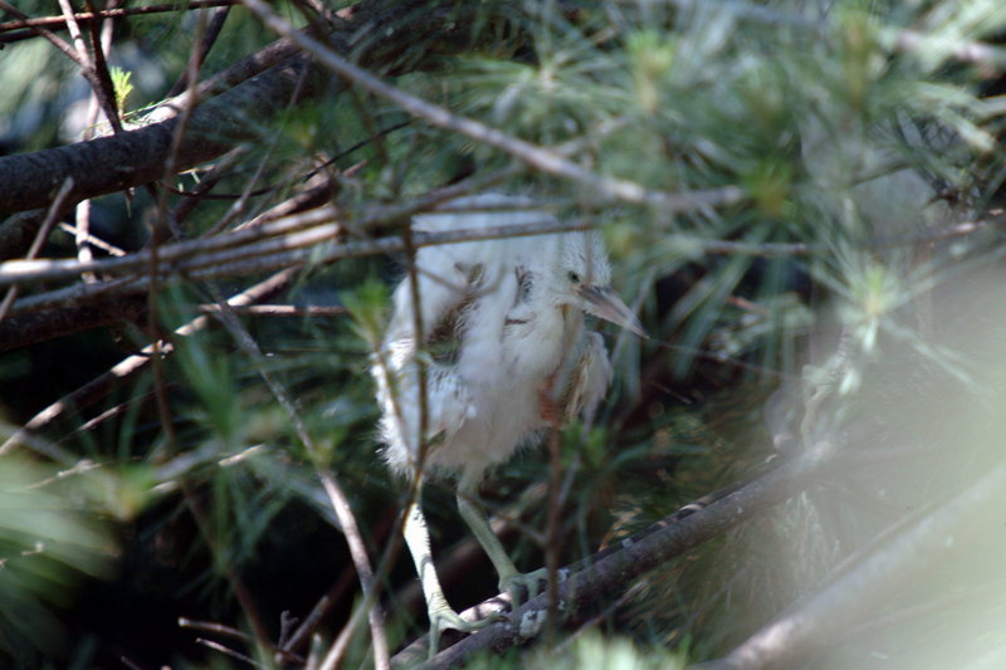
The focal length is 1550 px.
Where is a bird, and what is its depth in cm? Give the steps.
Position in the image: (488, 363)
Edge pixels: (431, 654), (530, 201)
Apparent size = √((530 - 431)² + (654 - 201)²) = 464 px
True size ≈ 26.0 cm
Distance from the camera = focal length · true size / apparent size = 1550 · 26.0 / 464 = 86.9 cm
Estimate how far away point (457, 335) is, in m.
0.871
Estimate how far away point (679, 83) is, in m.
0.547
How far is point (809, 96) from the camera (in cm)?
55.3
